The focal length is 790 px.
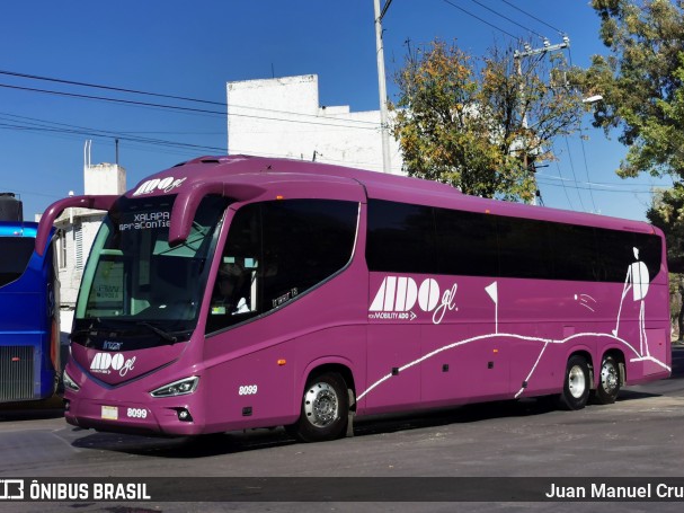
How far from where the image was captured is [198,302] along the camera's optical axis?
907cm

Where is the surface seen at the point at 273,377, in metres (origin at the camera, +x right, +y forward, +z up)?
(-0.86, 9.77, -1.50)

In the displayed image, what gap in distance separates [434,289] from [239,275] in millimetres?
3858

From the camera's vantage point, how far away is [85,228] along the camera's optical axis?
30728 millimetres

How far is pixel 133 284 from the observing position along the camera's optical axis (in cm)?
956

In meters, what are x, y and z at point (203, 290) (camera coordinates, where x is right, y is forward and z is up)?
(-1.60, 9.09, -0.39)

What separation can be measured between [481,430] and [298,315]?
12.8 feet

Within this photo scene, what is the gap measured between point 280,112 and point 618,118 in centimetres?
1657

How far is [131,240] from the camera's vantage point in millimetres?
9830

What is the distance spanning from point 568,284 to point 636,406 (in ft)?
10.0

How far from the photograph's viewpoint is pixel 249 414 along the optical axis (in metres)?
9.47

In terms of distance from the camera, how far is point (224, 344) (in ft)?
30.4

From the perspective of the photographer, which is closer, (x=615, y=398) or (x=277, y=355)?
(x=277, y=355)

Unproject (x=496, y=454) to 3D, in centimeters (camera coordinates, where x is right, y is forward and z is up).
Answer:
(185, 939, -237)

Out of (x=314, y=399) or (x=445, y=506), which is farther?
(x=314, y=399)

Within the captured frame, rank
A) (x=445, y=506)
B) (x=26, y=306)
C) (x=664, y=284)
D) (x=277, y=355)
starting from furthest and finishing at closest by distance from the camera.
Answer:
(x=664, y=284) > (x=26, y=306) > (x=277, y=355) > (x=445, y=506)

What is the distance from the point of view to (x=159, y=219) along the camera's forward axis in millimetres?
9566

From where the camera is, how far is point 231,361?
933cm

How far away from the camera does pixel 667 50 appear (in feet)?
103

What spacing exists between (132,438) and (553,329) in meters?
7.81

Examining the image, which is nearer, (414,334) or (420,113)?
(414,334)

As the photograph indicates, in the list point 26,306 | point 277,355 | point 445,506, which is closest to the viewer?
point 445,506

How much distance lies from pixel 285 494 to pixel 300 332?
3.31 meters
